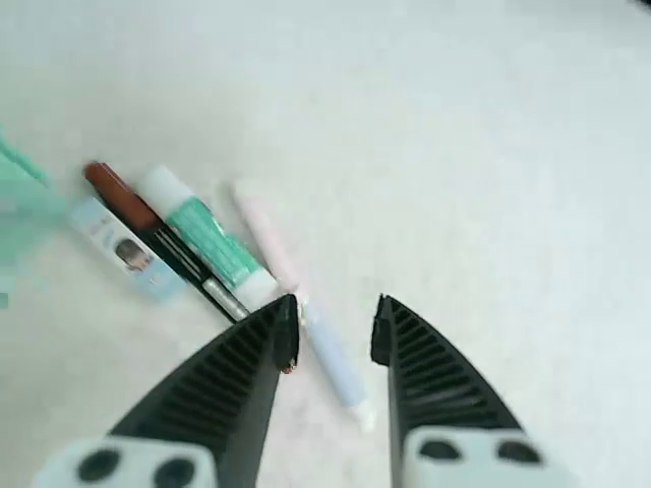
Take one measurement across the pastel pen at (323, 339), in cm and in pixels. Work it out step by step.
True size ≈ 14.6 cm
Opposite edges: (237, 184), (372, 428)
Size in the image = √((372 − 237)² + (428 − 184)²) = 279 px
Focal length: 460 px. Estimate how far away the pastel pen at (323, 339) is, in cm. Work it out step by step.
Distance from the camera = focal length × true size / size in the image = 460 × 14.6 / 279 = 24.1 cm
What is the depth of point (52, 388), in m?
0.218
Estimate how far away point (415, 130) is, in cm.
26.9
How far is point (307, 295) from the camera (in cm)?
24.1
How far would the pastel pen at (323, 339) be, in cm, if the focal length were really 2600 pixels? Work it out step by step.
Distance from the camera = focal length × true size / size in the image = 2600 × 14.6 / 279 = 136.1 cm
